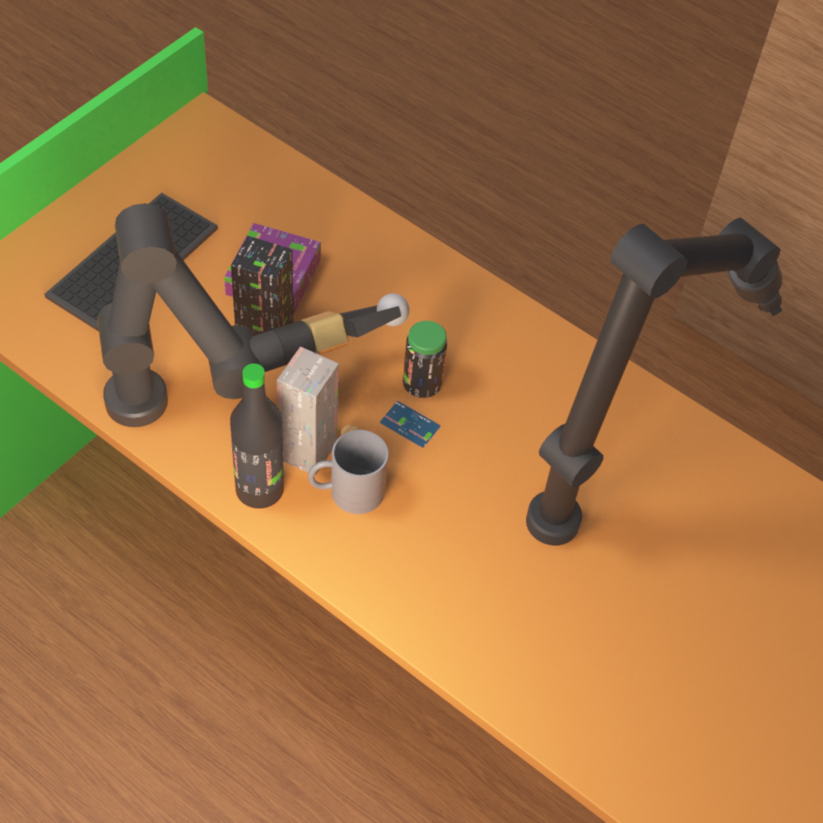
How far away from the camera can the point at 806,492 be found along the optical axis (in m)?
2.252

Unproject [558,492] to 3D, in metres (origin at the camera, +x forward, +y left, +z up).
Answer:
(2.074, -0.217, -0.120)

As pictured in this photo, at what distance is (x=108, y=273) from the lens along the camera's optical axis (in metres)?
2.406

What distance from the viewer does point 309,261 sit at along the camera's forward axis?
2.408 m

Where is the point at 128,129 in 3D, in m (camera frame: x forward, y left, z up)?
(2.579, 0.518, 0.517)

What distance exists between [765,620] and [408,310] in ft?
2.375

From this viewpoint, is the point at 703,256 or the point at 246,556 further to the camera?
the point at 246,556

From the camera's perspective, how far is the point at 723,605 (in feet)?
6.970

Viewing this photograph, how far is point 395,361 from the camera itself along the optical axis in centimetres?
235.5

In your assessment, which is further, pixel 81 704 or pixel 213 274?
pixel 81 704

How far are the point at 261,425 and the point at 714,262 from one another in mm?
670

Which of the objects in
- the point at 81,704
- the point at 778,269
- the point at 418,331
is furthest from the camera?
the point at 81,704

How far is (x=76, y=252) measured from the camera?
245.2 centimetres

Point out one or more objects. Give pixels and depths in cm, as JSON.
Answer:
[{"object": "mug", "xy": [355, 460], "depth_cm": 220.3}, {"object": "jar", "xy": [425, 359], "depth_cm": 222.2}]

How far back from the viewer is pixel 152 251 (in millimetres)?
1935

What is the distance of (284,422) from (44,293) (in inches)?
21.16

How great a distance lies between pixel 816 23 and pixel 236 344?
50.98 inches

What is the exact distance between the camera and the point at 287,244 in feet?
7.962
